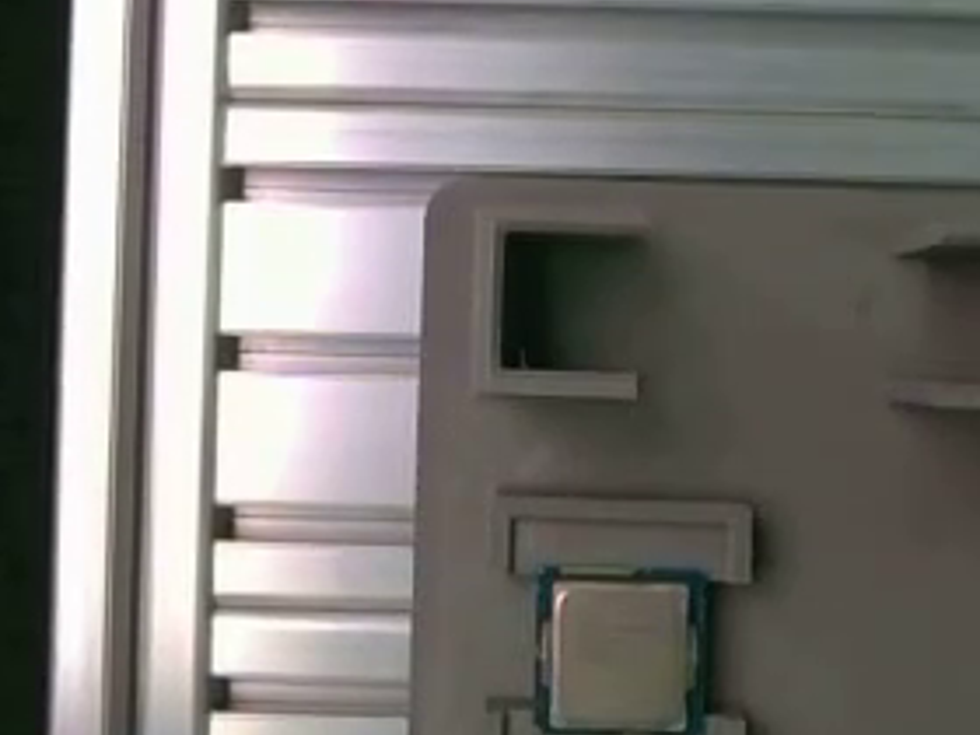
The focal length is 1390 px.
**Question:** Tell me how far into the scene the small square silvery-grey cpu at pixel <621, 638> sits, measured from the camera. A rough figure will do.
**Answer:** 30 centimetres

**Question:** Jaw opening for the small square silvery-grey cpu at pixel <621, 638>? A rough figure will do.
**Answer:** 4 centimetres

